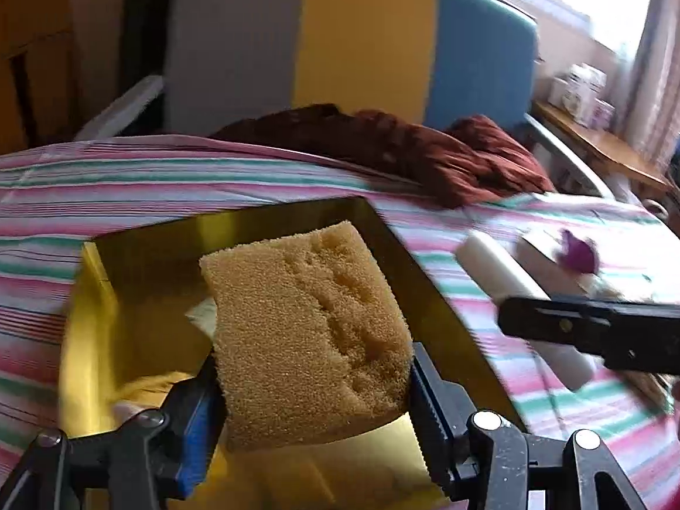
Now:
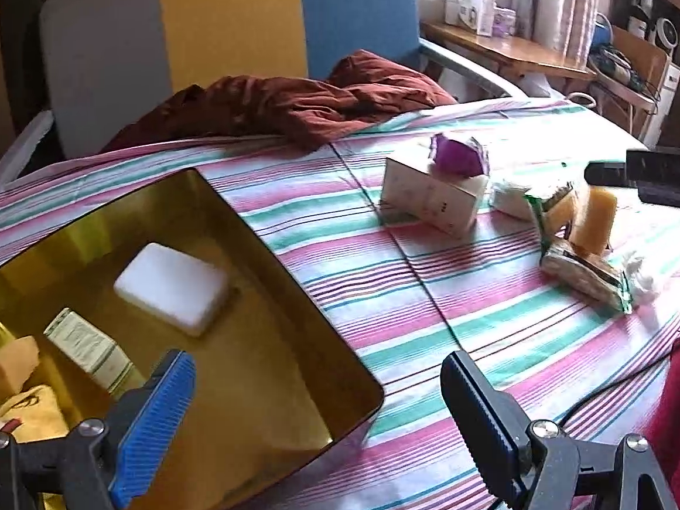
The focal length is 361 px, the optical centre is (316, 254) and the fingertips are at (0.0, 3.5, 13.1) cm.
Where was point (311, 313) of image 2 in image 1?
[474, 362]
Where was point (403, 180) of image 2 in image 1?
[529, 260]
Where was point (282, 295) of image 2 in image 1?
[440, 339]
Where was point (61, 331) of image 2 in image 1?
[212, 321]
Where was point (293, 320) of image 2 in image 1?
[437, 364]
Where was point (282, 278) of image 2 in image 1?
[448, 322]
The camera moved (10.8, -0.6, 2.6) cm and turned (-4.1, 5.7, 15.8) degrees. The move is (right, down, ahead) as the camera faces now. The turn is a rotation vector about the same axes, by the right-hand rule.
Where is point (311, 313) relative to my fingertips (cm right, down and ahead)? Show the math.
Same point in image 1: (474, 362)
Lens distortion: too large to triangulate
Depth by eye ≈ 22.0 cm
Right of the camera = (x − centre x) × depth / focal length = (311 − 316) × 22.0 / 361 = -0.3 cm
Down from the camera = (y − centre y) × depth / focal length = (313 − 254) × 22.0 / 361 = 3.6 cm
From the fingertips = (right, down, depth) − fingertips = (-0.3, 3.6, 22.0) − (0.0, 3.5, 13.1) = (-0.3, 0.1, 8.9) cm
Would the fingertips close on that exact spot? no
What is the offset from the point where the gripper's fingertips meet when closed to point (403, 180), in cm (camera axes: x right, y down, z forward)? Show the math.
Same point in image 1: (529, 260)
Lens distortion: too large to triangulate
Depth by eye ≈ 33.7 cm
Right of the camera ≈ 8.5 cm
Down from the camera ≈ -7.2 cm
From the fingertips = (right, down, depth) − fingertips = (8.5, -7.2, 33.7) − (0.0, 3.5, 13.1) = (8.5, -10.7, 20.6) cm
Would the fingertips close on that exact spot? no
